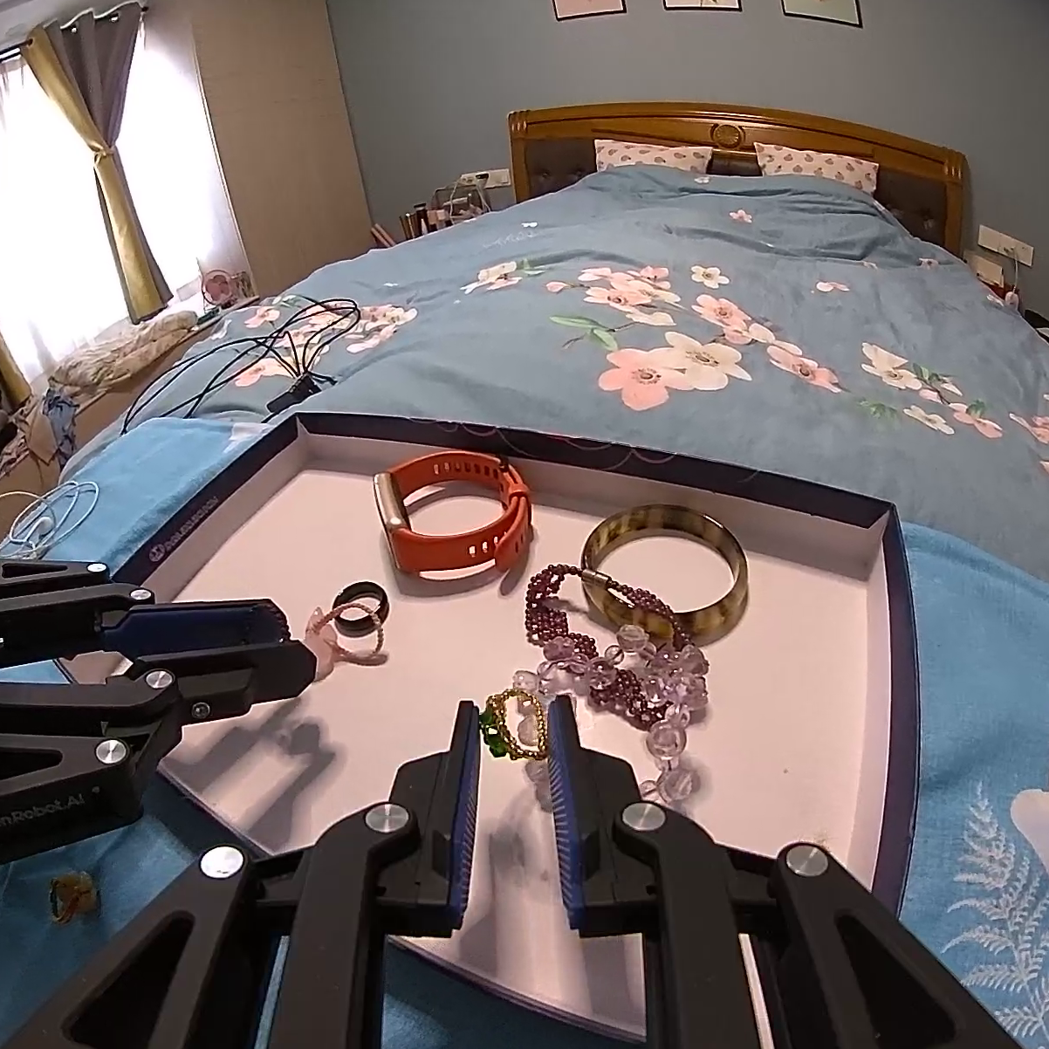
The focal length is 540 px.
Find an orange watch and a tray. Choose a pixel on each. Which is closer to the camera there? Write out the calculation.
Orange watch: pixel (499, 543), depth ≈ 19.5 cm
Tray: pixel (805, 747), depth ≈ 13.9 cm
Depths: 13.9 < 19.5
Answer: tray
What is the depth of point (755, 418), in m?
0.376
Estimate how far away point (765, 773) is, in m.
0.136
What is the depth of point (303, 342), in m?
0.783
